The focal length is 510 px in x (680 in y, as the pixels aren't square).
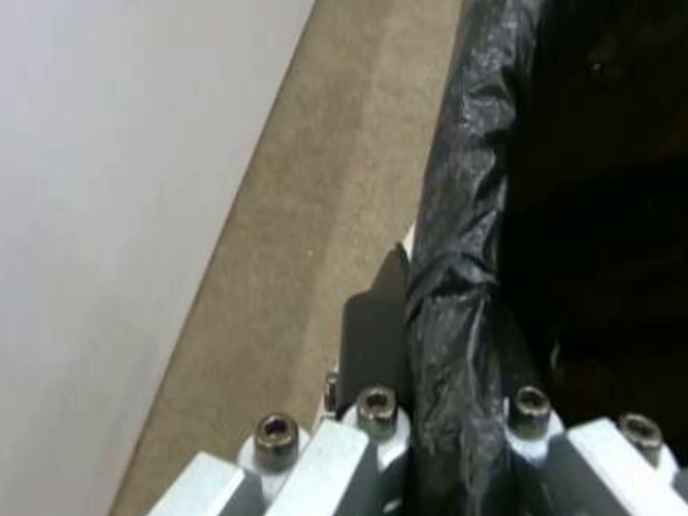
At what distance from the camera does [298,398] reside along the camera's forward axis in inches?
21.97

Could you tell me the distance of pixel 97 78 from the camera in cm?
42.3

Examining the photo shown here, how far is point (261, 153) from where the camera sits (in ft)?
2.466

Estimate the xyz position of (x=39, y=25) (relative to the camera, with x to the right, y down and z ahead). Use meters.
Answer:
(-0.209, -0.120, 0.365)

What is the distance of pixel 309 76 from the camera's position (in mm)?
837

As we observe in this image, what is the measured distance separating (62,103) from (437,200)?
1.210 feet

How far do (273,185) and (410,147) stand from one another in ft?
0.664

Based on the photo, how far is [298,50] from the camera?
2.863 ft

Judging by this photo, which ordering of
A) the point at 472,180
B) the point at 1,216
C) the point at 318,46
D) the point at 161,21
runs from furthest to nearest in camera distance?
1. the point at 318,46
2. the point at 161,21
3. the point at 1,216
4. the point at 472,180

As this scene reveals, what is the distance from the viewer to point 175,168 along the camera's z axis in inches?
21.55

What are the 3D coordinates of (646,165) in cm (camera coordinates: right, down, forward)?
(11.5, -2.6, 18.5)

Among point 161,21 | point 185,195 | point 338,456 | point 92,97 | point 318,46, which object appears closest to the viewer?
point 338,456

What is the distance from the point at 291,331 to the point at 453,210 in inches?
19.86

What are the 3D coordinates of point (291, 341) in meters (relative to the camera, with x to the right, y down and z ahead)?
(-0.059, 0.074, 0.594)

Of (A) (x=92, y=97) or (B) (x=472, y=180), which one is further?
(A) (x=92, y=97)

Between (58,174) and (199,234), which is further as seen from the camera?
(199,234)

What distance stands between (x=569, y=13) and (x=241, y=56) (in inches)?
22.65

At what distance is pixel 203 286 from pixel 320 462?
584 millimetres

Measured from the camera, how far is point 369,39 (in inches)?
34.70

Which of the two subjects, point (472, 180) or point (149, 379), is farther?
point (149, 379)

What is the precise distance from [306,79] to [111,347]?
480mm

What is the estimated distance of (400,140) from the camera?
754 millimetres

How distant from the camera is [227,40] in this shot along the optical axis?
2.064 feet
